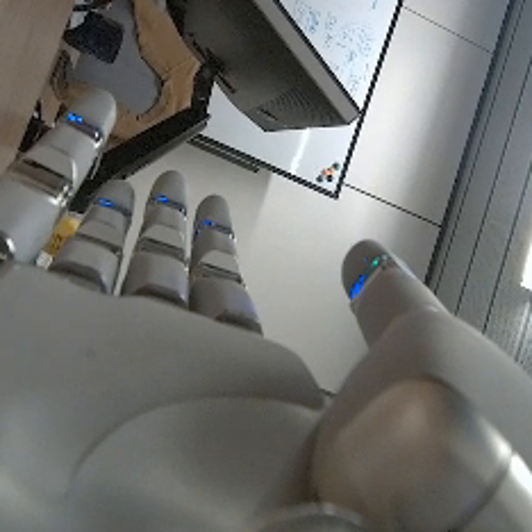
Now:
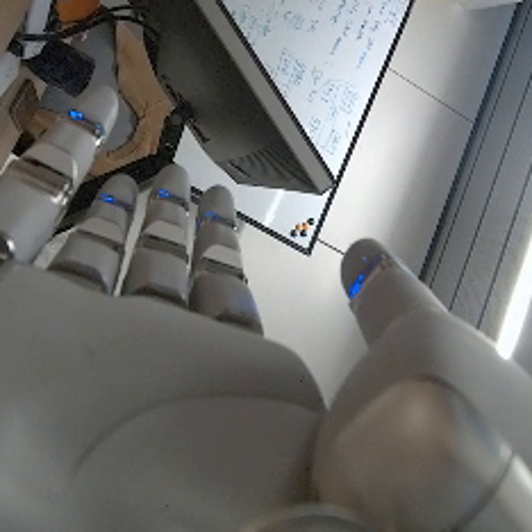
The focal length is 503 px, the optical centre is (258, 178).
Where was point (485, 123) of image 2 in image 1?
[504, 53]
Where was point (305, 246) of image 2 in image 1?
[332, 190]
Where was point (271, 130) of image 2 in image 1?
[298, 72]
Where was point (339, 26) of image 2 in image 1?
out of view
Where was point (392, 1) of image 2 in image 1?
out of view
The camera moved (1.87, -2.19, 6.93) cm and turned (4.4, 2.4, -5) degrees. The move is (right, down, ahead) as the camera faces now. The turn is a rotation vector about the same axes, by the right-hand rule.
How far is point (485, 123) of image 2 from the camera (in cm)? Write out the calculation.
In image 1: (504, 53)
Lens distortion: small, but non-square pixels can throw off triangulation
Depth by eye ≈ 259.2 cm
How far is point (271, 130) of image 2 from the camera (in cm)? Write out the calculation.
In image 1: (298, 72)
Lens distortion: small, but non-square pixels can throw off triangulation
Depth by eye ≈ 61.8 cm
